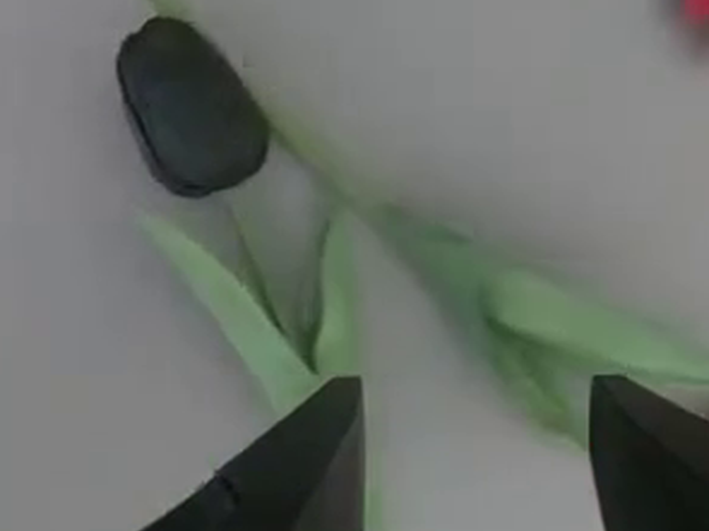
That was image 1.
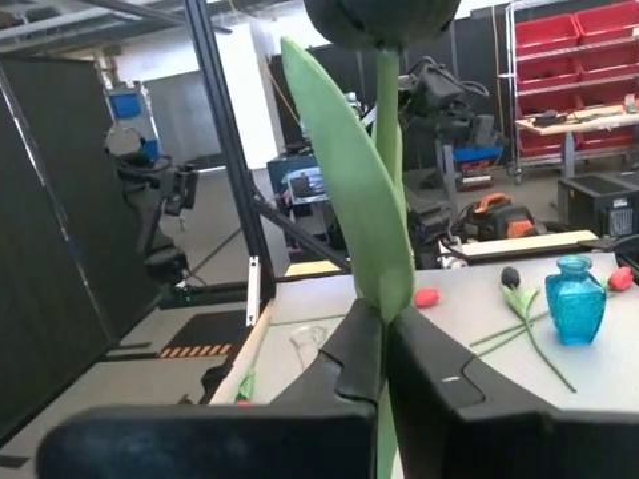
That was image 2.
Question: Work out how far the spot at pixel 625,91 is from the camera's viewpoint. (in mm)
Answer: 3627 millimeters

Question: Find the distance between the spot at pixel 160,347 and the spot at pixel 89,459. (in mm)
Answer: 2793 millimeters

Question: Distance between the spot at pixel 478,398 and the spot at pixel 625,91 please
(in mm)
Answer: 4664 millimeters

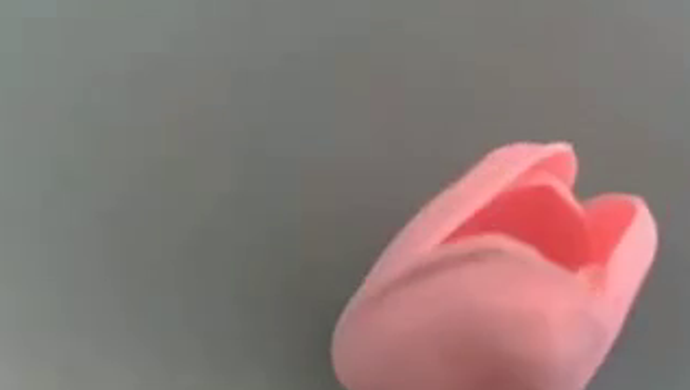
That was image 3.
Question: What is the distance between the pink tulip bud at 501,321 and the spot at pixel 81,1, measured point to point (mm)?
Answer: 65 millimeters

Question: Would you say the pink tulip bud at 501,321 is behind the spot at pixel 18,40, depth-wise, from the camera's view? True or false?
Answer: false

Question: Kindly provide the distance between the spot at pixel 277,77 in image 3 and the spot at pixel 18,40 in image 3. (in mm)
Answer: 35 millimeters

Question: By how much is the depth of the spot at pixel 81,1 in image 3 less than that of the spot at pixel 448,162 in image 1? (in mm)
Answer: 127 millimeters

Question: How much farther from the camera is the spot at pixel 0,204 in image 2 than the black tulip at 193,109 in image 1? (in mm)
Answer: 1973 millimeters

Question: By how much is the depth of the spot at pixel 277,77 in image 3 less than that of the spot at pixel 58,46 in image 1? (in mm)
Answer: 126 millimeters

